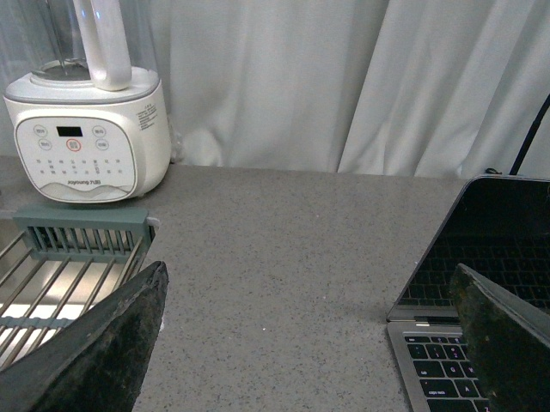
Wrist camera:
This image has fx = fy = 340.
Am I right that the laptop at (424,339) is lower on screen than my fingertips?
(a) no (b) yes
(b) yes
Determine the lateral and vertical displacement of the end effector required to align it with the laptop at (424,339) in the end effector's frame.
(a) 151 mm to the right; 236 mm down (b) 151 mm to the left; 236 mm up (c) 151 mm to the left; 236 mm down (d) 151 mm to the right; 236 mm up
(a) 151 mm to the right; 236 mm down
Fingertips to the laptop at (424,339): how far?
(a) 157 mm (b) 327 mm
(b) 327 mm
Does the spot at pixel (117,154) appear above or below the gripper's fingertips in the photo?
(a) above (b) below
(a) above
